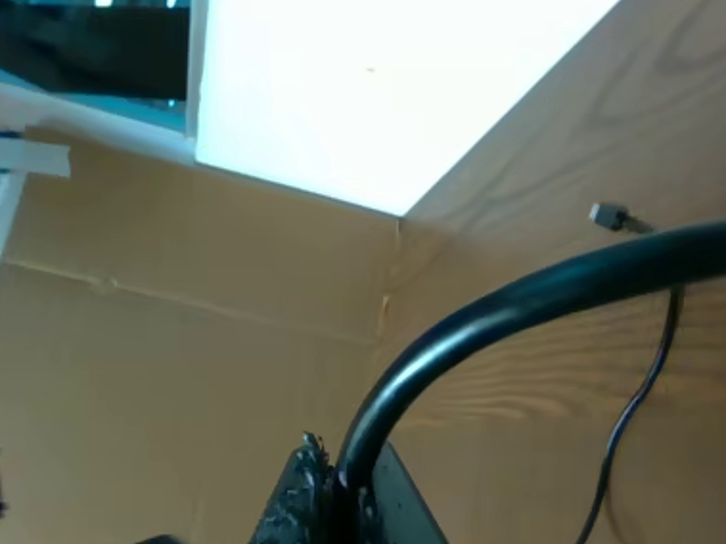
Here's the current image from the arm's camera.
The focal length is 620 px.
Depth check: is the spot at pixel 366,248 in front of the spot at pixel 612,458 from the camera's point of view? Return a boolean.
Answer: false
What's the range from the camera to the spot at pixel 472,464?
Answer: approximately 0.587 m
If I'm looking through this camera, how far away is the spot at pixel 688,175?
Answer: approximately 0.406 m
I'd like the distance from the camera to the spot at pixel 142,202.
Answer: approximately 0.920 m
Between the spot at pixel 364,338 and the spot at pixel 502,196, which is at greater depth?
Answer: the spot at pixel 364,338
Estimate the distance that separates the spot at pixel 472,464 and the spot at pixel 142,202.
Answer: approximately 0.617 m
